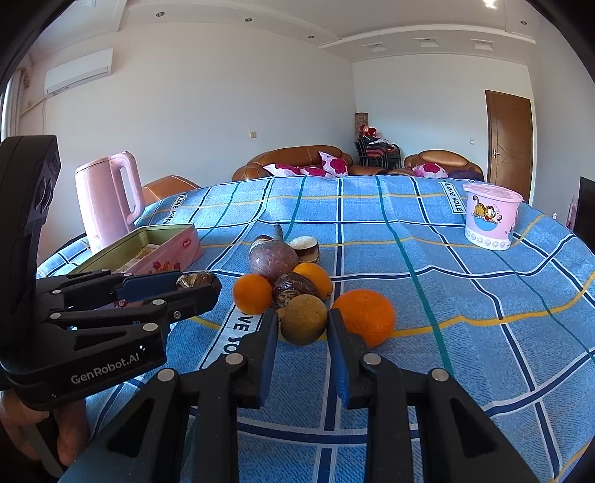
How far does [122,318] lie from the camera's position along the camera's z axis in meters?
0.080

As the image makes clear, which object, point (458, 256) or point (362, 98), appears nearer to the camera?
point (458, 256)

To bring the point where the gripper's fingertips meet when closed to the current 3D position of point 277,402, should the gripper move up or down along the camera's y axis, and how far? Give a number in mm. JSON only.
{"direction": "down", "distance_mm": 51}

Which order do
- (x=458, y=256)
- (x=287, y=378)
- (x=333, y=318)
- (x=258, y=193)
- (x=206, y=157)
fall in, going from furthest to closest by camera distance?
(x=206, y=157) > (x=258, y=193) > (x=458, y=256) > (x=287, y=378) > (x=333, y=318)

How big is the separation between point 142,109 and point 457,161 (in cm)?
420.3

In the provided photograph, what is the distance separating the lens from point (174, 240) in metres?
0.260

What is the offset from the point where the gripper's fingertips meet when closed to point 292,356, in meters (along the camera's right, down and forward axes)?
(-0.007, 0.034, 0.021)

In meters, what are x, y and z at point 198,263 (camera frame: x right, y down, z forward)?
(-0.140, 0.010, 0.291)

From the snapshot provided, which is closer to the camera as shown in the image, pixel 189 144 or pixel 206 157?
pixel 189 144

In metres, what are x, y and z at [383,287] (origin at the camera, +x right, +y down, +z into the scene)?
(0.080, 0.029, 0.206)

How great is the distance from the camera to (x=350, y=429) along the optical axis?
0.096 metres

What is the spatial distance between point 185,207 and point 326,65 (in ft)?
13.663

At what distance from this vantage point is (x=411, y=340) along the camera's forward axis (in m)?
0.144

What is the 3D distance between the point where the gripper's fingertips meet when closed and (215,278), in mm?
72

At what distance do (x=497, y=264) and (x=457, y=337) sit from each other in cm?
16.8

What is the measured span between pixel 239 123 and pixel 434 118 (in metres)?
3.201

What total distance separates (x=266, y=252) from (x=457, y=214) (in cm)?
35.2

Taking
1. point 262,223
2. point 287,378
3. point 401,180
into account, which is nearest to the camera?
point 287,378

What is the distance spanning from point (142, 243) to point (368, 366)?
1.387 feet

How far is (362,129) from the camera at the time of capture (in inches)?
140.29

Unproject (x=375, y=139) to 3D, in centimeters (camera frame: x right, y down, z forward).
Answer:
(132.0, -203.6, 346.5)

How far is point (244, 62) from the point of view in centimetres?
209.7

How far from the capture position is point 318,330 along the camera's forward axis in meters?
0.110

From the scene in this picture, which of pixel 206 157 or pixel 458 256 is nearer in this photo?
pixel 458 256

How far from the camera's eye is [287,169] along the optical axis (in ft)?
7.743

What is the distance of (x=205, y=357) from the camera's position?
150 millimetres

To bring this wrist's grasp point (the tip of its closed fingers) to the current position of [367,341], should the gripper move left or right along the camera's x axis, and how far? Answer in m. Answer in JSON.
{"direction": "right", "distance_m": 0.042}
